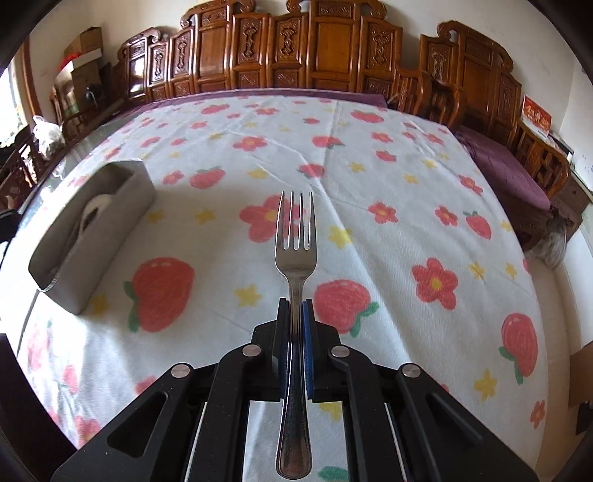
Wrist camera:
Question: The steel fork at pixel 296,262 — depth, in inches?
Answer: Approx. 5.7 in.

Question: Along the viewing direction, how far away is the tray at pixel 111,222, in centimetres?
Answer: Approx. 19.2 cm.

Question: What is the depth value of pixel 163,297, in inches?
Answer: Approx. 7.1 in.

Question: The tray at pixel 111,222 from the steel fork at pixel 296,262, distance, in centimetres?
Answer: Approx. 21.5 cm.

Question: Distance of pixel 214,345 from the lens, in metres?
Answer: Approx. 0.158 m.

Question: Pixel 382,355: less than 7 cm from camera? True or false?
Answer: False.

